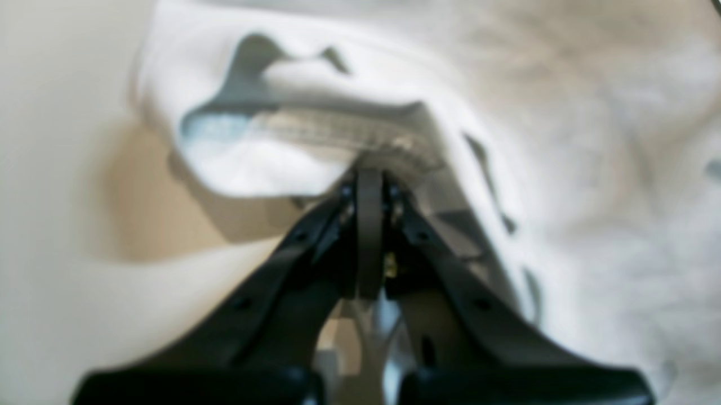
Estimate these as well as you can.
1. Work out how far the T-shirt at pixel <591, 169> is from the spot at <477, 31>. Use millimeters. Roughly is fine. Tell me briefly.
About 86 millimeters.
2. For the log: distance between the spot at <19, 28> and the spot at <79, 148> in millimeters? Roughly is fine. Tell me briefly.
Estimated: 62 millimeters.
3. Calculate the distance from the spot at <221, 242> to the spot at <552, 216>. Use millimeters. Roughly is fine. Answer in a sentence.
It comes to 148 millimeters.
4. 60 millimeters: is the T-shirt at pixel <591, 169> farther than that from the camera?
Yes
